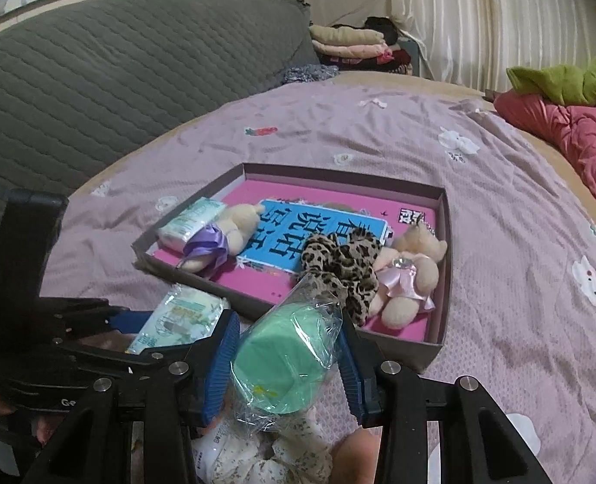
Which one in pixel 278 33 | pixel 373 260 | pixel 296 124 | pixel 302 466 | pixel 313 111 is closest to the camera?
pixel 302 466

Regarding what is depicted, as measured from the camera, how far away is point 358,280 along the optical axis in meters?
0.18

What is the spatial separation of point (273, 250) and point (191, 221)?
0.314 feet

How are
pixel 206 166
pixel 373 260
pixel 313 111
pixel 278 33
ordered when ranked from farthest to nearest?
1. pixel 278 33
2. pixel 313 111
3. pixel 206 166
4. pixel 373 260

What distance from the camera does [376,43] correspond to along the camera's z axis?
135.7cm

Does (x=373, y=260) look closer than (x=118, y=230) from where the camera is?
Yes

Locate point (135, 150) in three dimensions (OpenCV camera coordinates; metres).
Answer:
(-0.461, -0.265, 0.628)

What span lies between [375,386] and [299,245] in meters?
0.21

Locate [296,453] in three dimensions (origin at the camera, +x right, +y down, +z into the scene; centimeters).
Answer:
(0.1, 11.1, 10.8)

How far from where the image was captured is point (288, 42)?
1.19 meters

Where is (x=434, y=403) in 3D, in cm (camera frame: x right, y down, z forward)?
(4.2, 4.8, 6.2)

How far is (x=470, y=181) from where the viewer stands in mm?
336

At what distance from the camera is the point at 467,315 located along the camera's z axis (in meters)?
0.19

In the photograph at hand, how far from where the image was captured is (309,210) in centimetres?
32.4

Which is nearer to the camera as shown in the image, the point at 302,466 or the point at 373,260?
the point at 302,466

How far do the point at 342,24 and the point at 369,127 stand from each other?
5.987ft

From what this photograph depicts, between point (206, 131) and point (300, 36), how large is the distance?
1232 mm

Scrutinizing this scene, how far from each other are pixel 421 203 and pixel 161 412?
336mm

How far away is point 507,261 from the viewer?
222 millimetres

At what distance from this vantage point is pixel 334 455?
122 mm

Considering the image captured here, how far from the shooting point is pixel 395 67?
1.47m

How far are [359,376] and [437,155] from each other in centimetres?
43.9

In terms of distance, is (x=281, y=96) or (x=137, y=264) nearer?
(x=137, y=264)
